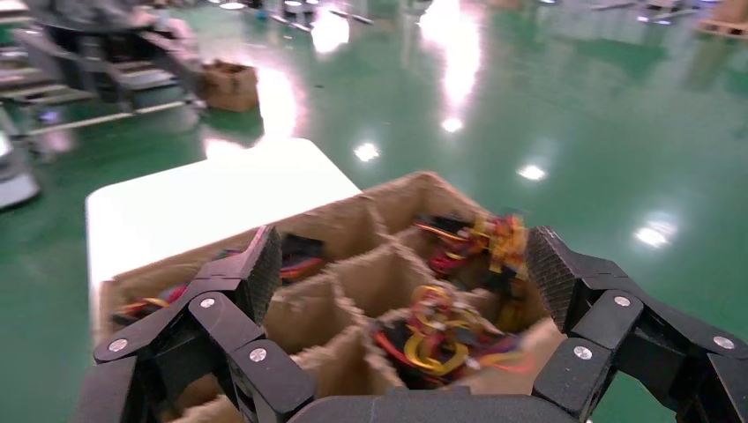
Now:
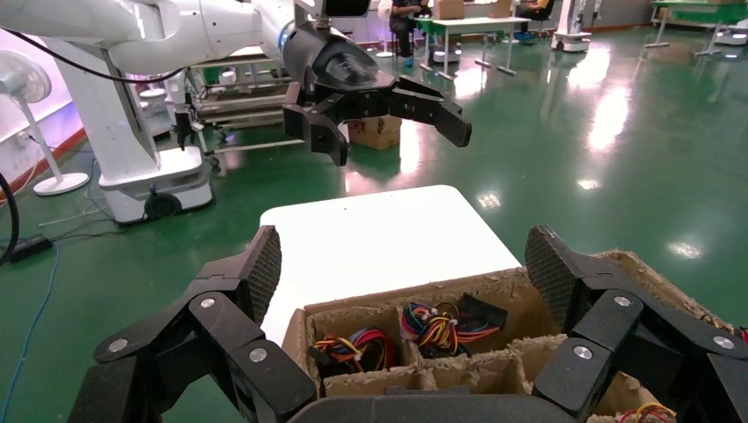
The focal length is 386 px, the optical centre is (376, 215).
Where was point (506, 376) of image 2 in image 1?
[329, 299]
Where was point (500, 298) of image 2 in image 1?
[321, 231]
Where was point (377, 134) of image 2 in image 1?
[234, 95]
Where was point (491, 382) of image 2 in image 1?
[317, 307]
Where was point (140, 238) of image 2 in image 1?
out of view
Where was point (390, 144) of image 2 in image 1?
[250, 105]
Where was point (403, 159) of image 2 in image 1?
[265, 118]
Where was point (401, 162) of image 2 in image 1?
[264, 122]
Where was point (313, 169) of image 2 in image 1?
[166, 141]
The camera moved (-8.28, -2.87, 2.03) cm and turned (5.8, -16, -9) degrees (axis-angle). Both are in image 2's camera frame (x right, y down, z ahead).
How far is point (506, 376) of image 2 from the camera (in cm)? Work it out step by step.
Same point in image 1: (329, 299)
Lens distortion: small
Corrected for the turn = (329, 299) rotated by (-5.8, 16, 9) degrees = (421, 341)
Parallax in x = 421 - 506 = -85 px
Pixels from centre = 421 - 376 = 45 px
Depth = (focal length * move right - pixels from centre * move ahead) / parallax = (386 * (-8.28) - 45 * 2.03) / (-85) = (-3196.08 - 91.35) / (-85) = -3287.43 / (-85) = 38.7 cm
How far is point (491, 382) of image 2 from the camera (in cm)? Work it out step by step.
Same point in image 1: (317, 307)
Lens distortion: small
Corrected for the turn = (317, 307) rotated by (-5.8, 16, 9) degrees = (408, 346)
Parallax in x = 408 - 491 = -83 px
Pixels from centre = 408 - 376 = 32 px
Depth = (focal length * move right - pixels from centre * move ahead) / parallax = (386 * (-8.28) - 32 * 2.03) / (-83) = (-3196.08 - 64.96) / (-83) = -3261.04 / (-83) = 39.3 cm
